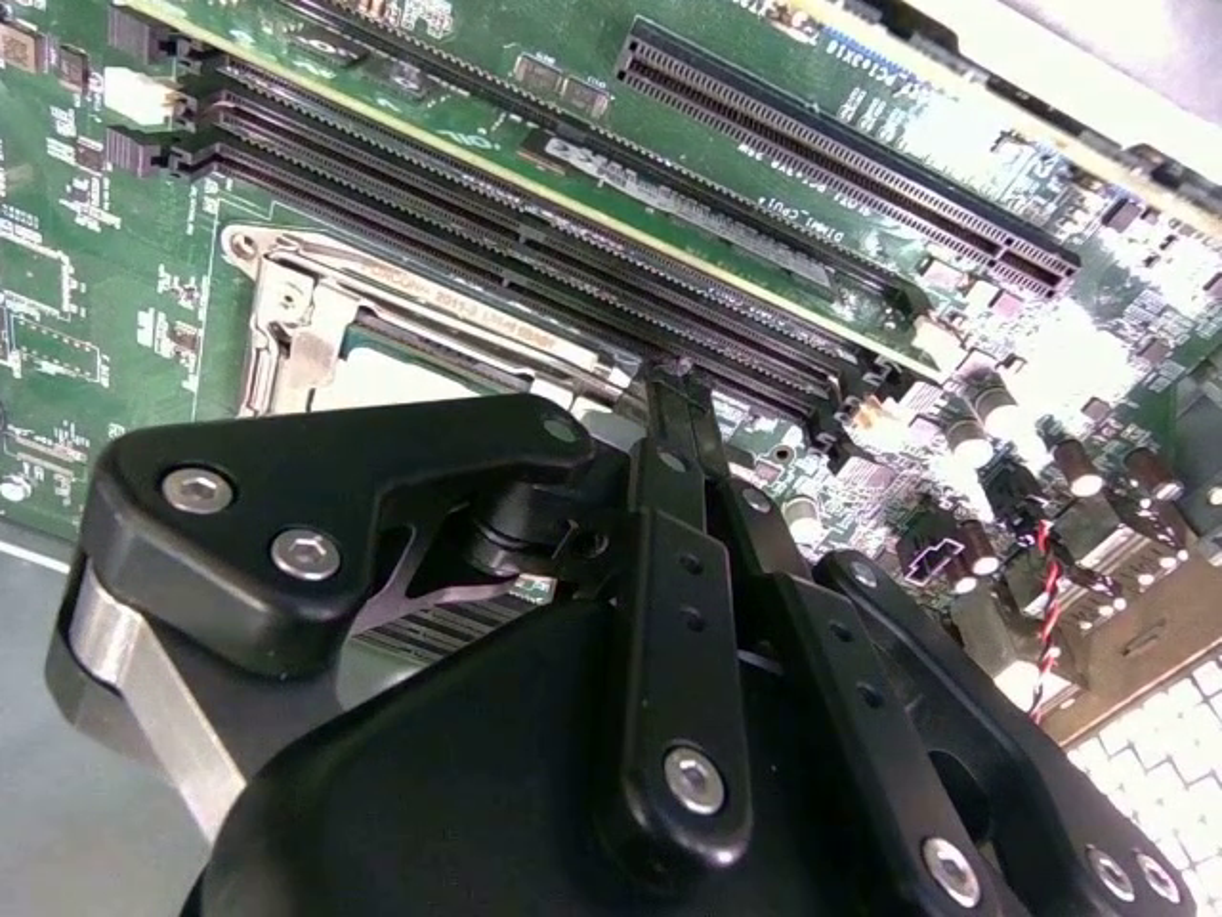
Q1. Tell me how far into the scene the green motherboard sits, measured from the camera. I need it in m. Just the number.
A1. 0.145

